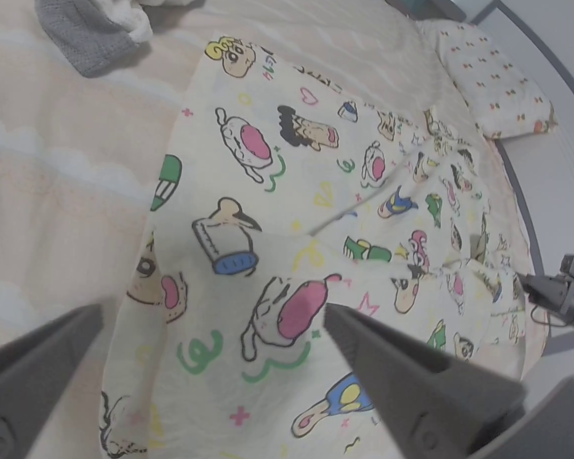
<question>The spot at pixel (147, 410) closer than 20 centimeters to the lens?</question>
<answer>yep</answer>
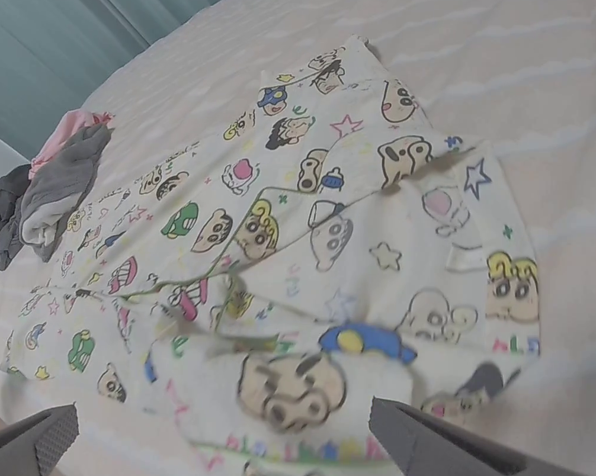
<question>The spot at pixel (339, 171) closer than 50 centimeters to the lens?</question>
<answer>yep</answer>
